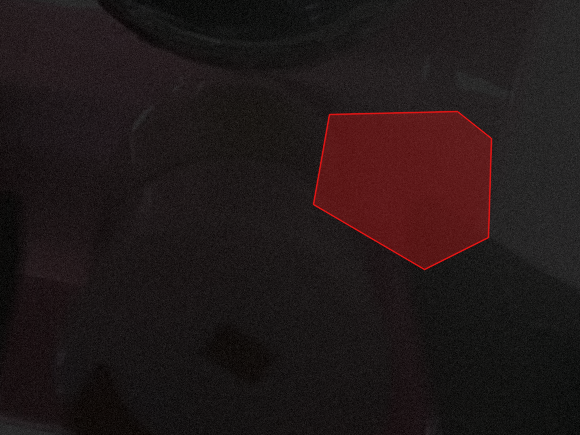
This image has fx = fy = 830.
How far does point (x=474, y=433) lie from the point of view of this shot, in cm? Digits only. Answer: 11.2
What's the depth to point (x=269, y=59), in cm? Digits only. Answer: 10.6
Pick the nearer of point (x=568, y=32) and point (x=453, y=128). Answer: point (x=453, y=128)
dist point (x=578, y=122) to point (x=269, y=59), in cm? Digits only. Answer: 14.3
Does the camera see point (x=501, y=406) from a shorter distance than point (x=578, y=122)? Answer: yes
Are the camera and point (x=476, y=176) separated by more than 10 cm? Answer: yes
